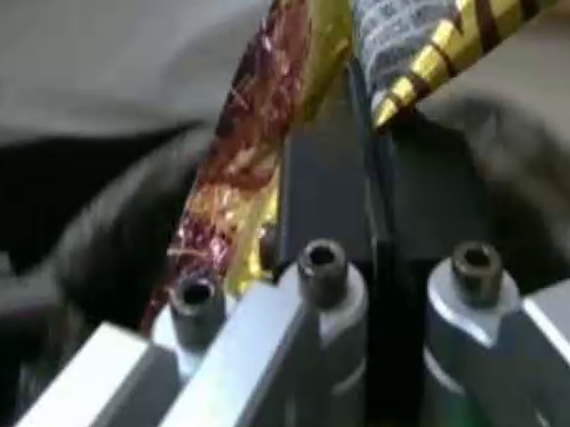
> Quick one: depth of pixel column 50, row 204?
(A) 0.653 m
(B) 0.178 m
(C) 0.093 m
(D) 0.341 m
A
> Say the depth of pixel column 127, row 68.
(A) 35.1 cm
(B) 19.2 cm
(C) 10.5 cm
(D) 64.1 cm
D
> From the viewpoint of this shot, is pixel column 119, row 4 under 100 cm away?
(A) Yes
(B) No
A
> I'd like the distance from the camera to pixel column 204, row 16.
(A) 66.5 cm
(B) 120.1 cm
A
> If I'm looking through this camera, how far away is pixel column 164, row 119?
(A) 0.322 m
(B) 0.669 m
B
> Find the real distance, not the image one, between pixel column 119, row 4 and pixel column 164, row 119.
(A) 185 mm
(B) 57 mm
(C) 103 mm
C
